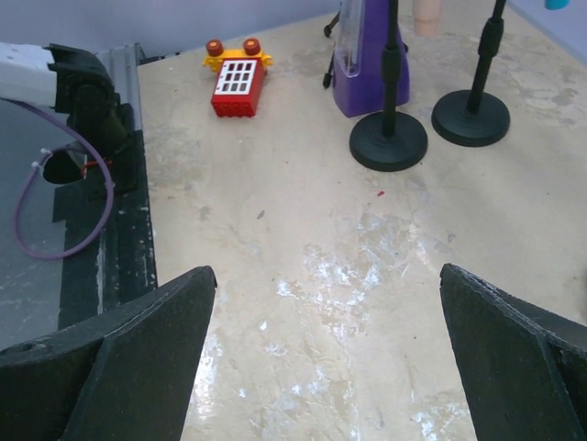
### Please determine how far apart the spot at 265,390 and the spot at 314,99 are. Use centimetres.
44.5 centimetres

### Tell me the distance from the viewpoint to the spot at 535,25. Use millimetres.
687 millimetres

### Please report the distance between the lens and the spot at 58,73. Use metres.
0.494 metres

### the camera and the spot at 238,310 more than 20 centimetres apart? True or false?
true

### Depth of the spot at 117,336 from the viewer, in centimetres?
8.8 centimetres

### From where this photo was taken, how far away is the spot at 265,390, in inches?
15.5 inches

